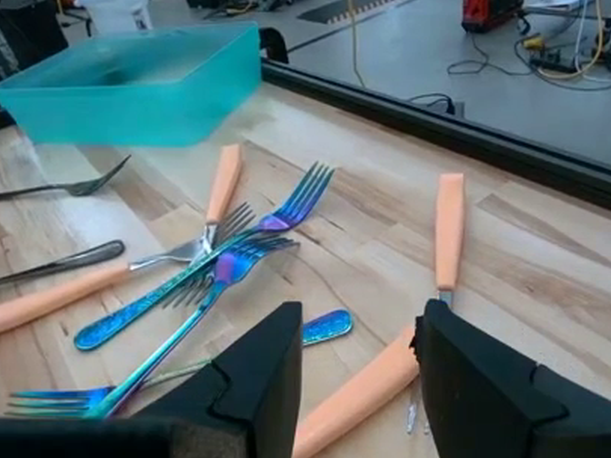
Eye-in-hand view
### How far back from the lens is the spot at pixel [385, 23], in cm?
Looks like 393.7 centimeters.

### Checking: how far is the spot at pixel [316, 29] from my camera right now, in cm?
About 407.0 centimeters from the camera.

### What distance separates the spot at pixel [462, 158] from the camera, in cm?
38.6 centimeters, roughly.

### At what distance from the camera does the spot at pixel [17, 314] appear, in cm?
About 31.1 centimeters.

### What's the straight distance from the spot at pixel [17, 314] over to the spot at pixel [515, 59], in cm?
About 317.0 centimeters, straight-line.

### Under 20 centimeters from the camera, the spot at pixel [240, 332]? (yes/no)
No

